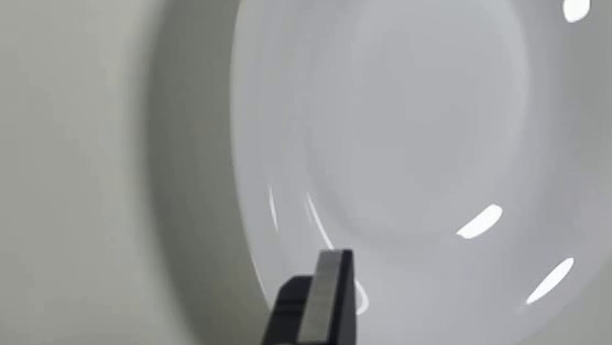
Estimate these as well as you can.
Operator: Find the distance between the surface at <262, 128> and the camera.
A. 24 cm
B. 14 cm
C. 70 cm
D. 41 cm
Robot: A. 24 cm
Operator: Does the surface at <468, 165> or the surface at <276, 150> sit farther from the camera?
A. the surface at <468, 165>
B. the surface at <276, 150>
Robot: A. the surface at <468, 165>
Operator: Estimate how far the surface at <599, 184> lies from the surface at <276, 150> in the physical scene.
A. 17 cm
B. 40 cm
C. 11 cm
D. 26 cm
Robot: A. 17 cm
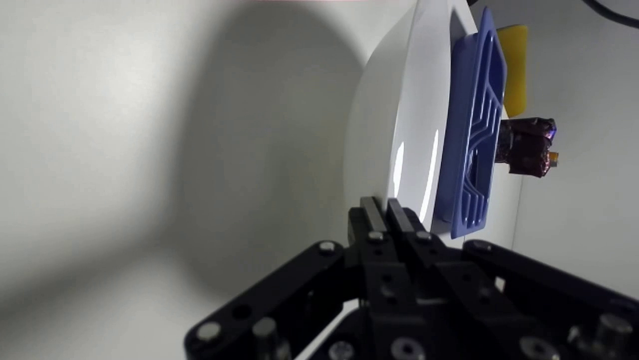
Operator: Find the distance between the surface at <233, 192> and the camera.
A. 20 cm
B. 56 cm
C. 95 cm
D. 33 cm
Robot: A. 20 cm
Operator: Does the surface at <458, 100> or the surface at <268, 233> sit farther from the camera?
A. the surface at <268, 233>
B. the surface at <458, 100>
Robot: B. the surface at <458, 100>
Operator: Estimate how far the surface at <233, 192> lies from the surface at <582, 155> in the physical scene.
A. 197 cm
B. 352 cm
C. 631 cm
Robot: A. 197 cm
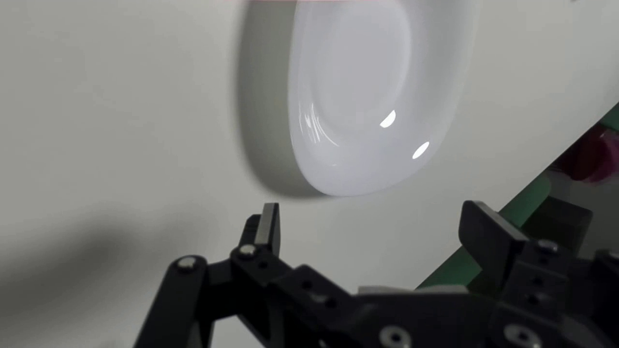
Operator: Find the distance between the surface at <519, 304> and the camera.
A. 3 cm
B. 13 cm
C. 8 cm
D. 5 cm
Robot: C. 8 cm
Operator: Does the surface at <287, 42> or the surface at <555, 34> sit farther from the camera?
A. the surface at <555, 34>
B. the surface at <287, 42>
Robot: A. the surface at <555, 34>
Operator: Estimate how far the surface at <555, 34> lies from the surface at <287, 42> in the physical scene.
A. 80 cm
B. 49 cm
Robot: B. 49 cm
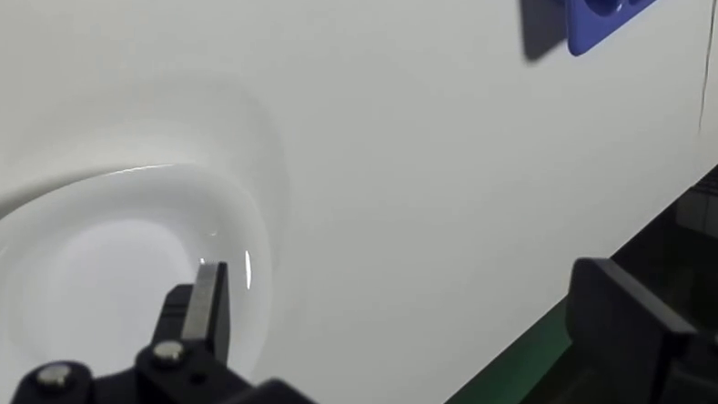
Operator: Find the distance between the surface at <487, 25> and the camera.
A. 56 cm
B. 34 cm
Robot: A. 56 cm
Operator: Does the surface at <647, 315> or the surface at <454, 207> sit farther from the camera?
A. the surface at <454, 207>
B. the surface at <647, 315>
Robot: A. the surface at <454, 207>
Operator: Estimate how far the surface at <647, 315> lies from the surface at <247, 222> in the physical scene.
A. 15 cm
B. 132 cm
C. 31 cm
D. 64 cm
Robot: C. 31 cm
